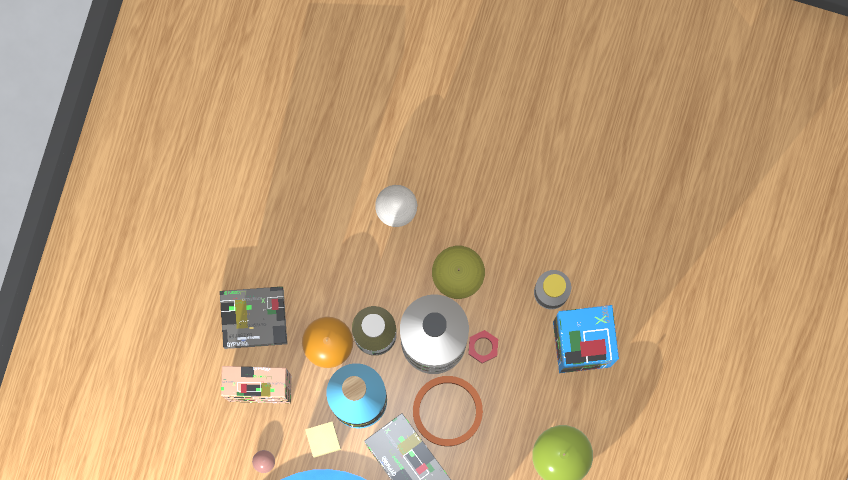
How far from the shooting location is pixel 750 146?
13.515 feet

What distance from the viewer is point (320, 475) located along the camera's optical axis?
405.8 centimetres

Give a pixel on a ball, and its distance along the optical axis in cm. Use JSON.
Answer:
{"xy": [396, 205], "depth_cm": 405.4}

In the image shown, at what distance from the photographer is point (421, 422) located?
13.310 feet

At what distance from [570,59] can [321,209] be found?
395mm

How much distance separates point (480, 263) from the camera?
4053 mm

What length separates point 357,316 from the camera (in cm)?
397.7

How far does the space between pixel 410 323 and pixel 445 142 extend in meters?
0.373

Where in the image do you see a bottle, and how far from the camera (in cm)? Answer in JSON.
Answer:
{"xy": [434, 333], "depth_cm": 378.2}

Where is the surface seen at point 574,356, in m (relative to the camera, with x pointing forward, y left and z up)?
(3.906, -0.193, -0.150)

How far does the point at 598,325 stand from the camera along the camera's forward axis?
12.828 ft

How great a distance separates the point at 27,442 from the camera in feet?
13.379

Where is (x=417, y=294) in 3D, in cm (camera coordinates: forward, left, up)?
(409.9, 0.9, -7.3)

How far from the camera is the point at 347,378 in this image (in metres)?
3.786

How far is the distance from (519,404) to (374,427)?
7.76 inches

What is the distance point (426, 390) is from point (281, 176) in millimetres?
352
